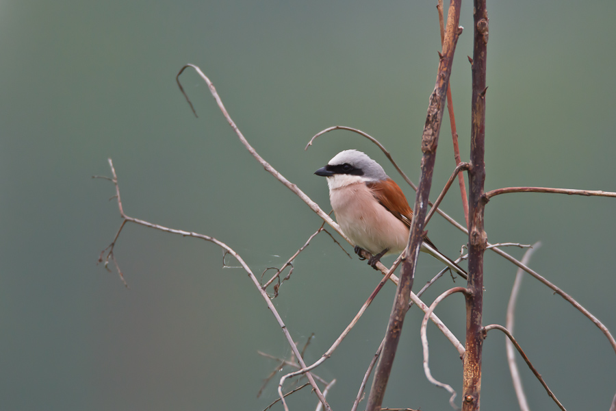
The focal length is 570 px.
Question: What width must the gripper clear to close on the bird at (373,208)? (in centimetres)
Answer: Maybe 7.0 centimetres.

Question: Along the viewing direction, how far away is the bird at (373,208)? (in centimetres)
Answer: Depth: 54.6 centimetres.

